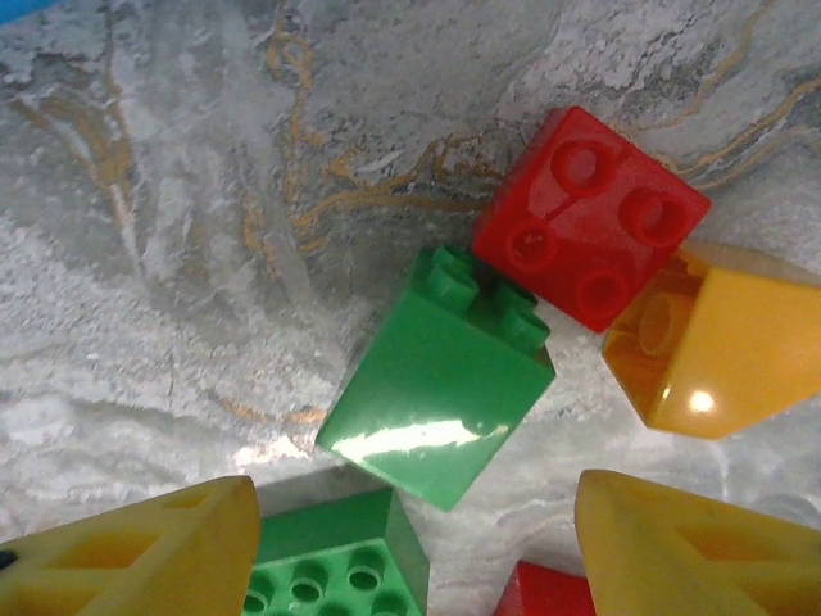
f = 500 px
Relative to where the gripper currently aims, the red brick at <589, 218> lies three centimetres to the right and five centimetres up.
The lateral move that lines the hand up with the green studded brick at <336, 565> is two centimetres to the left.
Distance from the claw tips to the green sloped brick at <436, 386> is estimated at two centimetres.
